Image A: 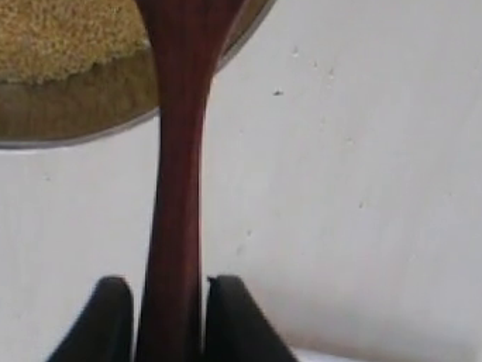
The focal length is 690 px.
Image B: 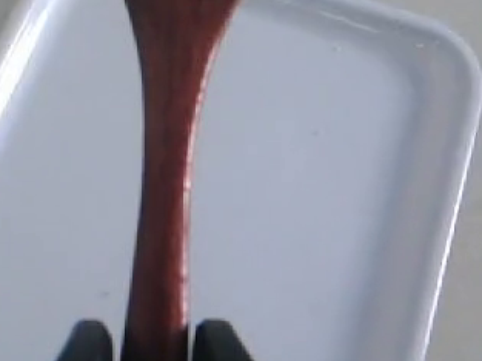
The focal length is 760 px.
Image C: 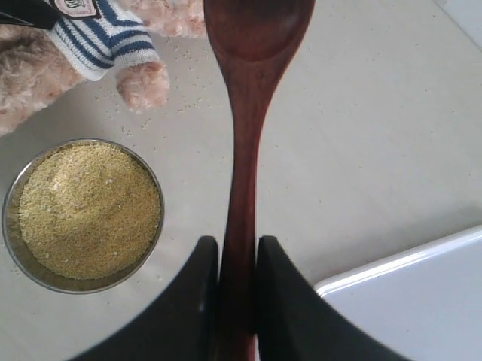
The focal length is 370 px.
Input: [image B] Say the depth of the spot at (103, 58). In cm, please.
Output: Approximately 32.5 centimeters.
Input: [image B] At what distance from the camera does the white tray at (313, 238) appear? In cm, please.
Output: Approximately 30.7 centimeters.
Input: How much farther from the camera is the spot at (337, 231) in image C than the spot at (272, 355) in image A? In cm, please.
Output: 32.4 centimeters.
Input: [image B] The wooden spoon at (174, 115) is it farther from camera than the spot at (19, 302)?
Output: Nope.
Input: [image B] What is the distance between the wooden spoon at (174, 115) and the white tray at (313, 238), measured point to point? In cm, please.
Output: Approximately 20.4 centimeters.
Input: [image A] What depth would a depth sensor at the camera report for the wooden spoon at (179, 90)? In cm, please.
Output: Approximately 11.4 centimeters.
